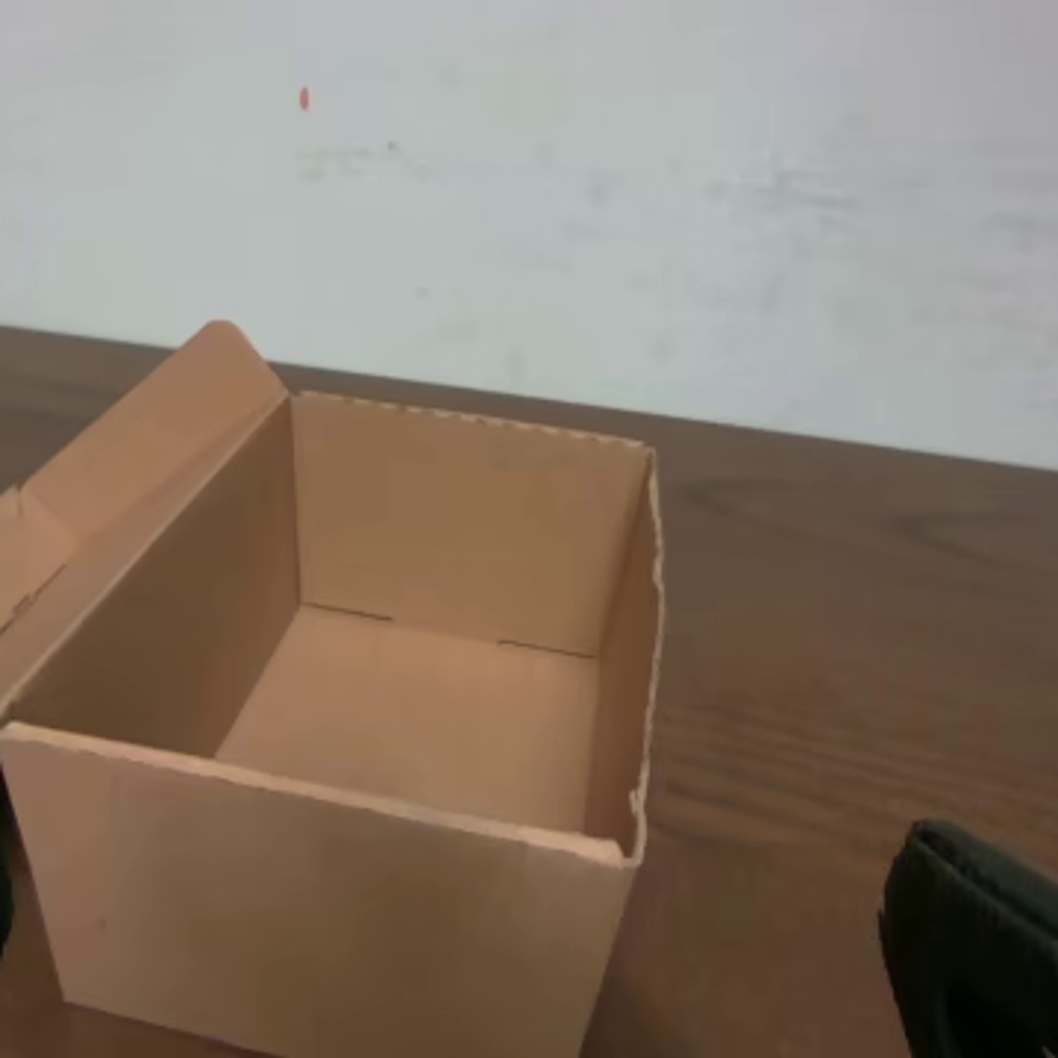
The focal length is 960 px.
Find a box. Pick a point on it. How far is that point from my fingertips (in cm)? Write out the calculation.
Where the fingertips would meet: pixel (430, 869), depth ≈ 9.5 cm
Box: pixel (280, 630), depth ≈ 39.5 cm
Ahead = object depth - fingertip depth = 39.5 - 9.5 = 30.0 cm
Right of the fingertips ≈ -6.5 cm
Down from the fingertips ≈ 0.7 cm
Straight-line distance = √(ahead² + right² + down²) = √(30.0² + (-6.5)² + 0.7²) = 30.7 cm
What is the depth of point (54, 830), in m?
0.218
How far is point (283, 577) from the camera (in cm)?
38.9
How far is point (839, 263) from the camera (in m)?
0.548
